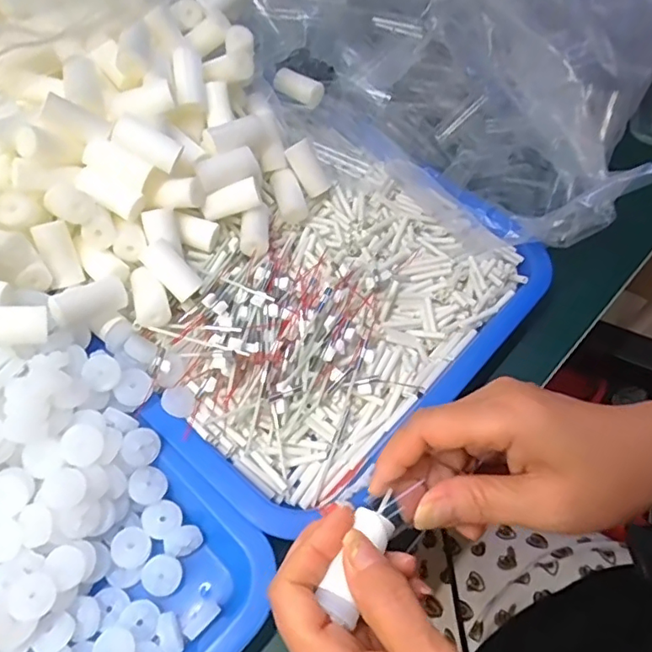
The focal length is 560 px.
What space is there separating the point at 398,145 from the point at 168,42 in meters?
0.188

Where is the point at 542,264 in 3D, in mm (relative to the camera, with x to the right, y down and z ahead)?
(162, -46, 419)

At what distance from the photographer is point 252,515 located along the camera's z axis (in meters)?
0.306

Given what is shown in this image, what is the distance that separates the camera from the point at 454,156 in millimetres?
485

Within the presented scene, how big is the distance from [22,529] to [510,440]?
0.243m

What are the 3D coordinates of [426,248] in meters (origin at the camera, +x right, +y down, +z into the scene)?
(0.075, -0.058, 0.418)

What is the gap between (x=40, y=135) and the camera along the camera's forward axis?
341 mm

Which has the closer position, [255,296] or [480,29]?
[255,296]

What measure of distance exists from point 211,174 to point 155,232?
54mm

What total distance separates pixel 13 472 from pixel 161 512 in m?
0.080

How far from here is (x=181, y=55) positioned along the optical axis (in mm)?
387

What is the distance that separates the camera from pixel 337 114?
0.466 metres

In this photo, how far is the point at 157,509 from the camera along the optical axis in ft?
1.044

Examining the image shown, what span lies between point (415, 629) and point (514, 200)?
0.359 m

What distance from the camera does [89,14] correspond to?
1.302 feet

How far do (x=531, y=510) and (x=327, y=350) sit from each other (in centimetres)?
15.5

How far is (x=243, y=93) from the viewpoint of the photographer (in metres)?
0.429

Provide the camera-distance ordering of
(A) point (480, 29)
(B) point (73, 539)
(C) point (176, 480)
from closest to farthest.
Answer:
(B) point (73, 539) → (C) point (176, 480) → (A) point (480, 29)

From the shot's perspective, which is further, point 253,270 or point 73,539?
point 253,270

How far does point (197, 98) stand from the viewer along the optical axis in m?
0.392

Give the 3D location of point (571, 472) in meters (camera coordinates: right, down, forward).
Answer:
(0.105, 0.063, 0.239)

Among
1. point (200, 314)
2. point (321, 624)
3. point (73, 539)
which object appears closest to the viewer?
point (321, 624)

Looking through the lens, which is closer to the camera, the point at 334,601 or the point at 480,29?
the point at 334,601
